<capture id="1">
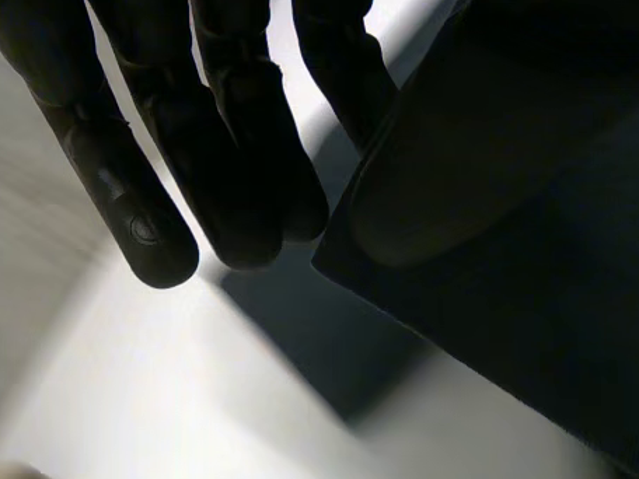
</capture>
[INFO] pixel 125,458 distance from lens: 37.8 centimeters
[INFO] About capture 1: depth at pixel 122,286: 56.5 centimeters
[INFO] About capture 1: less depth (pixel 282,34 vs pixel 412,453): pixel 412,453
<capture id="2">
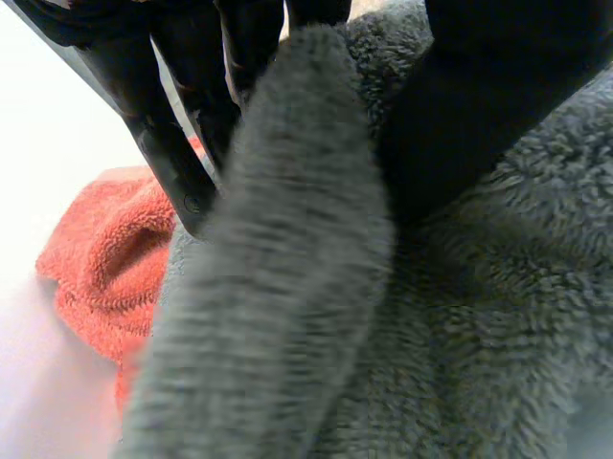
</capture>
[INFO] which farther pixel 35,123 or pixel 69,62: pixel 69,62
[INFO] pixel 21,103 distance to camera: 37.4 centimeters
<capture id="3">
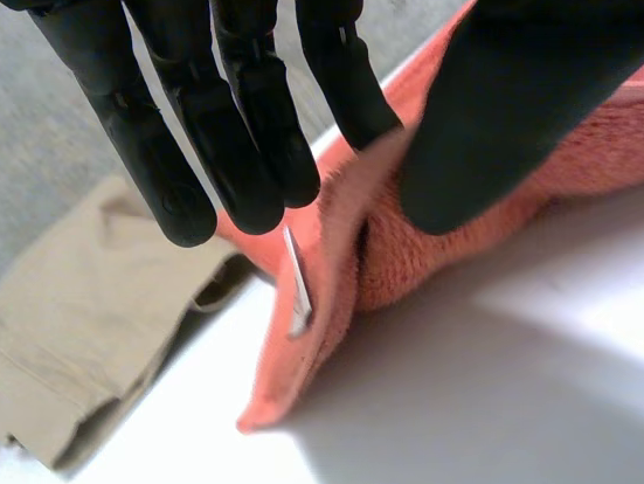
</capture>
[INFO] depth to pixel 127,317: 32.4 centimeters
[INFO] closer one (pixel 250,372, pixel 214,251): pixel 250,372
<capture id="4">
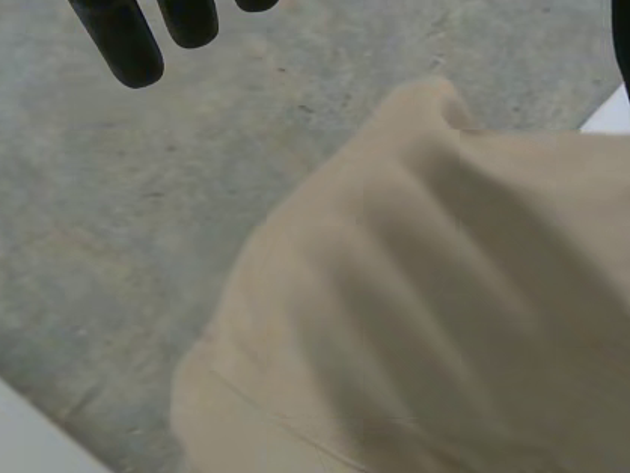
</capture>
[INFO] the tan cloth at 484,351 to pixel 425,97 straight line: 12.7 centimeters
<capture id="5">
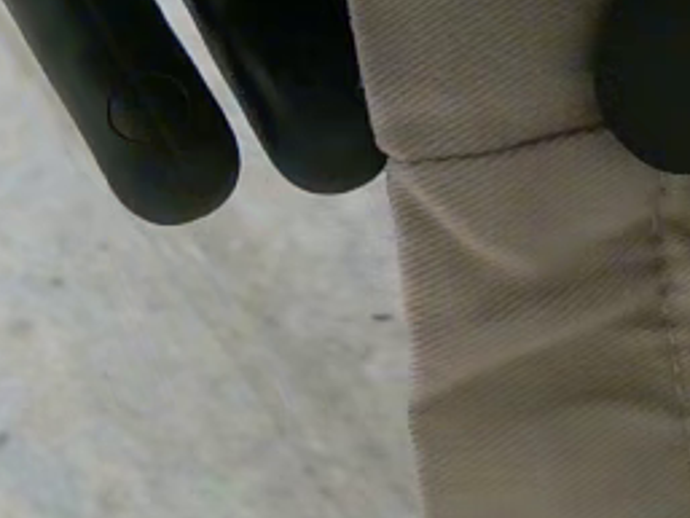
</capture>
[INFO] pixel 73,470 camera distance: 58.4 centimeters
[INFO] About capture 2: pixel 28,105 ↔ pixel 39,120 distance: 1.7 centimeters
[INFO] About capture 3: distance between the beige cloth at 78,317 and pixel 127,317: 4.3 centimeters
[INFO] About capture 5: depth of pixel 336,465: 60.3 centimeters
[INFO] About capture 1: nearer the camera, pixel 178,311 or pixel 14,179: pixel 178,311
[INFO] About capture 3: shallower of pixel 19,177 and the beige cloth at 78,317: the beige cloth at 78,317
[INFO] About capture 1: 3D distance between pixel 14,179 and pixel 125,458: 38.9 centimeters
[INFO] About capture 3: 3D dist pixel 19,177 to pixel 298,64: 38.5 centimeters
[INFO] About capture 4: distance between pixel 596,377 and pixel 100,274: 37.2 centimeters
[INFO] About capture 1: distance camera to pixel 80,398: 48.0 centimeters
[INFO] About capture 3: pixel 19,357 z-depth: 33.8 centimeters
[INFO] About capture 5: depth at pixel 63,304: 61.5 centimeters
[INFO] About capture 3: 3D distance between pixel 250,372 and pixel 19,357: 21.0 centimeters
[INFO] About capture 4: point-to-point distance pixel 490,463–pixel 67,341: 36.8 centimeters
